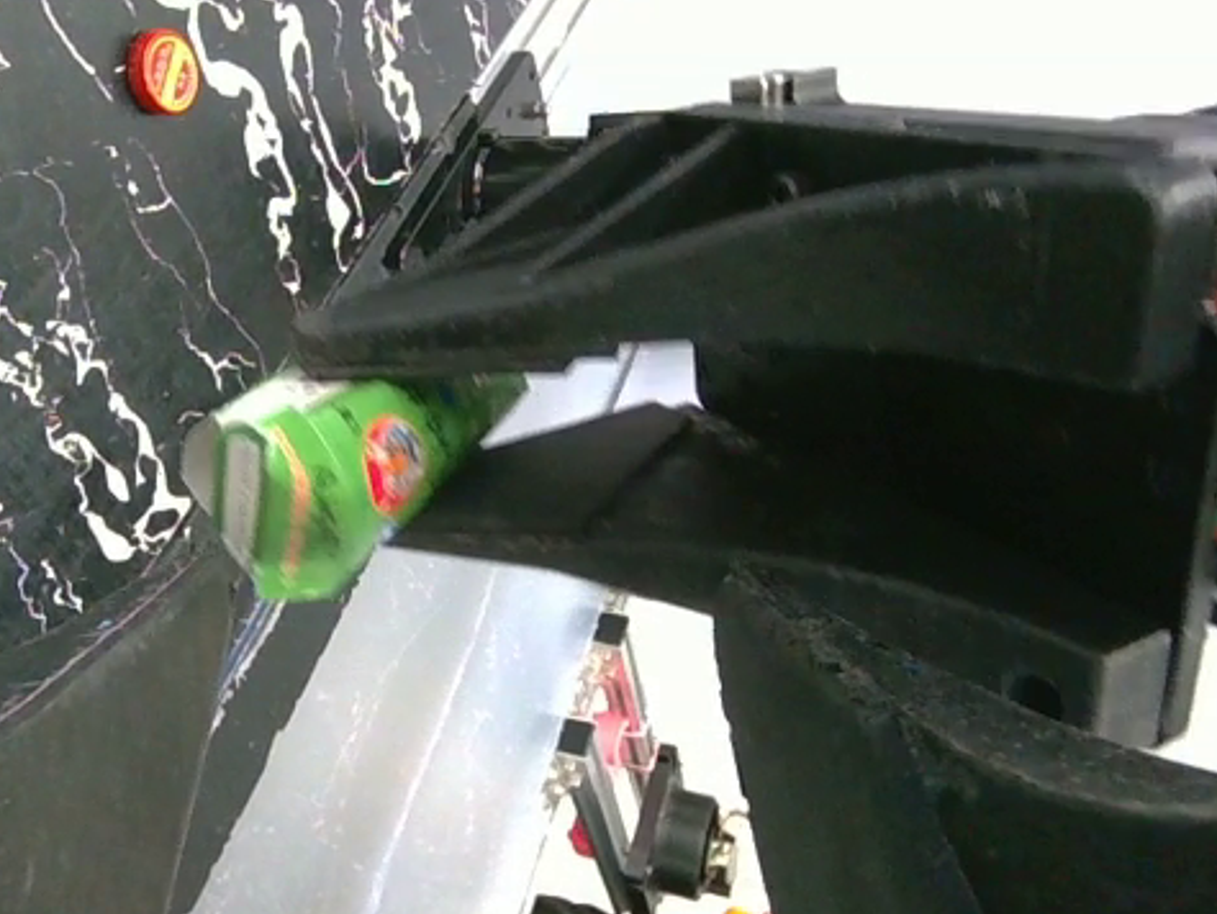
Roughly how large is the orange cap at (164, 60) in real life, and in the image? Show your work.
Physical span: about 2.6 cm
Endpoints: (164, 29), (164, 111)
Apparent span = 111 - 29 = 82 px
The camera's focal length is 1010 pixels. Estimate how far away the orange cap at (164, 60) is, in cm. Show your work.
Depth = focal length * physical span / apparent span = 1010 * 2.6 / 82 = 32.0 cm
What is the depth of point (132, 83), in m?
0.315
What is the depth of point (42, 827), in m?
0.086
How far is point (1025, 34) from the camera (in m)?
0.671
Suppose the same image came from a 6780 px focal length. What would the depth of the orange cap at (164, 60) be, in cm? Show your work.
Depth = focal length * physical span / apparent span = 6780 * 2.6 / 82 = 215.0 cm
